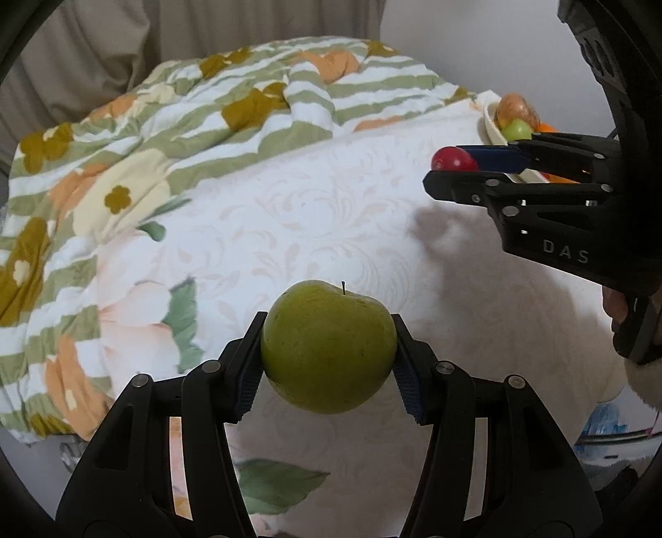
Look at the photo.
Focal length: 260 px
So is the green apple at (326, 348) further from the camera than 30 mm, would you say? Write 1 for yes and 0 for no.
1
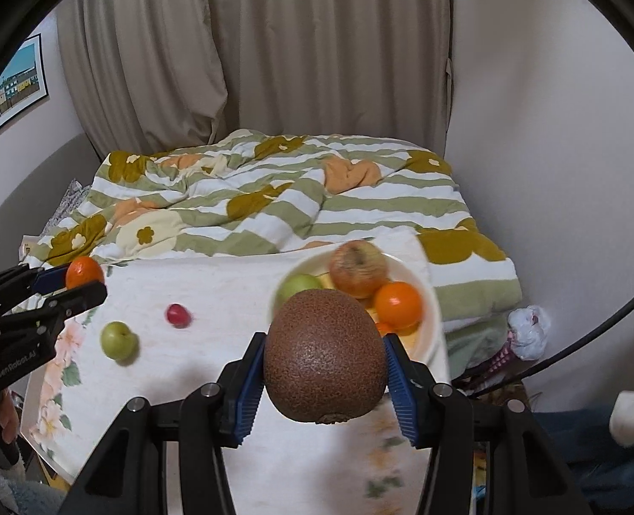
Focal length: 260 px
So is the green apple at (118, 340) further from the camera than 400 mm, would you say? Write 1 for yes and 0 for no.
0
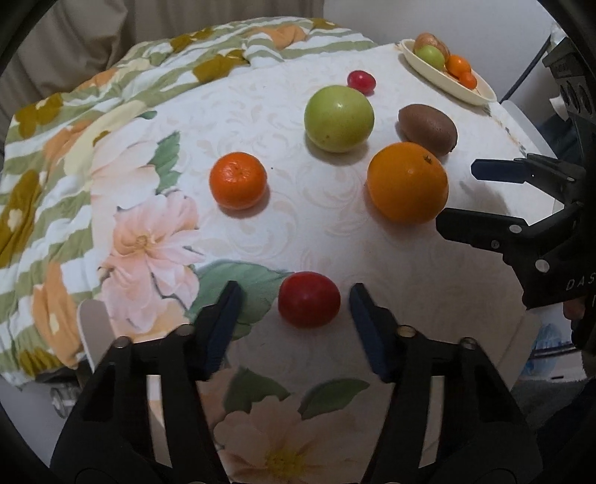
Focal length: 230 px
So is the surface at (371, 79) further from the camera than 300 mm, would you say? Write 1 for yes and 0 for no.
0
